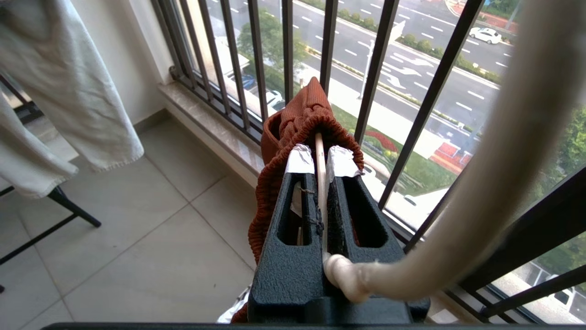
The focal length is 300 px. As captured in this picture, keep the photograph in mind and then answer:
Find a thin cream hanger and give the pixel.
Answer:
(321, 165)

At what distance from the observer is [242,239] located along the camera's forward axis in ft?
3.938
